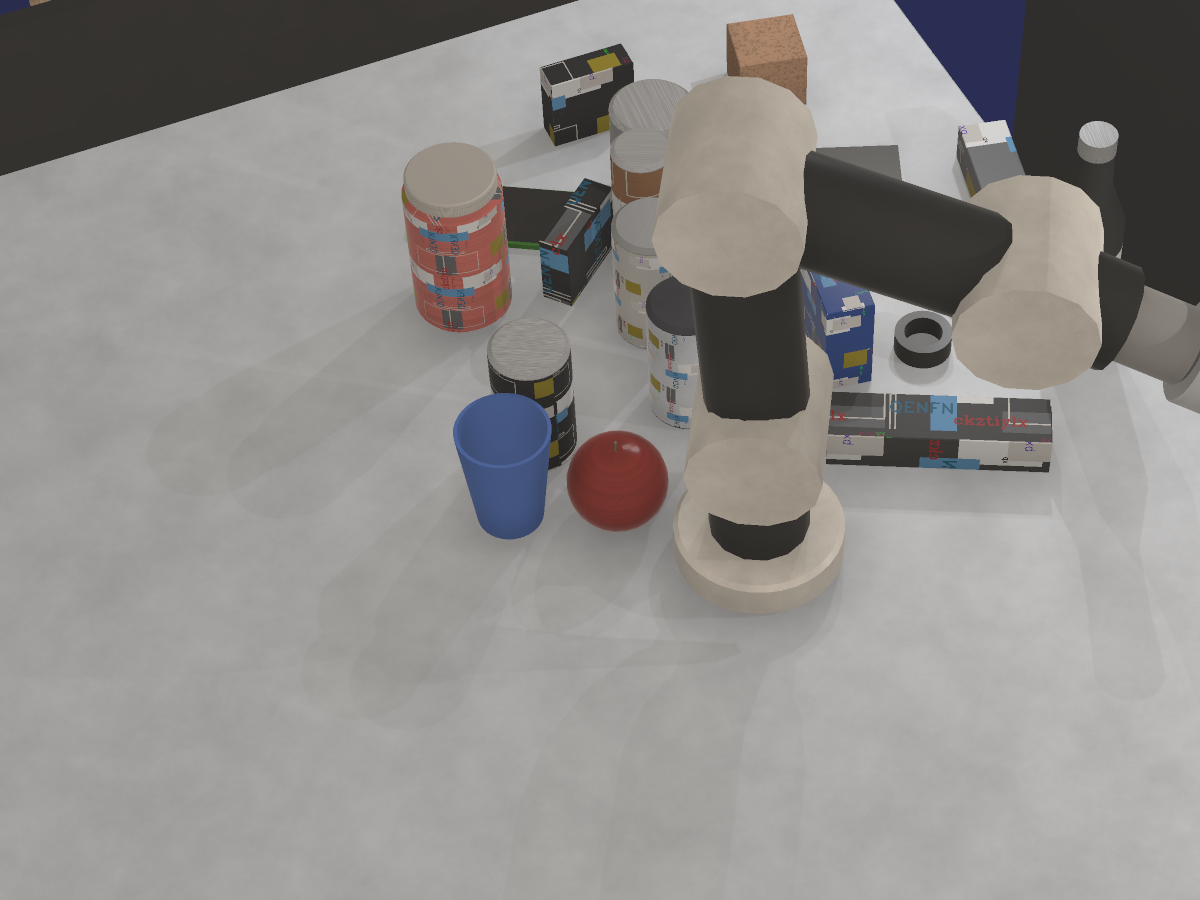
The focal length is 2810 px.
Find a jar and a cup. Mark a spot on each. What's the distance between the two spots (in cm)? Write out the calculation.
Jar: at (457, 237), depth ≈ 228.7 cm
Cup: at (505, 461), depth ≈ 224.5 cm
Gap across the image ≈ 18.7 cm
Depth gap = 228.7 − 224.5 = 4.2 cm
Total distance = √(gap across the image² + depth gap²) = √(18.7² + 4.2²) = 19.2 cm
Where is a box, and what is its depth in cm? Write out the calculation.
Position in the image: (769, 52)
Edge pixels: (727, 61), (806, 59)
Apparent size = √((806 − 727)² + (61 − 59)²) = 79 px
Physical size ≈ 7.2 cm
Depth = focal length × physical size / apparent size = 2810 × 7.2 / 79 = 256.1 cm
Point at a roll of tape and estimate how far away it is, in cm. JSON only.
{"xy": [926, 326], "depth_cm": 235.3}
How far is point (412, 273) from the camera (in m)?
2.360
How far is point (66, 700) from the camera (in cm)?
215.2
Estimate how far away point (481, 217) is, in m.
2.282
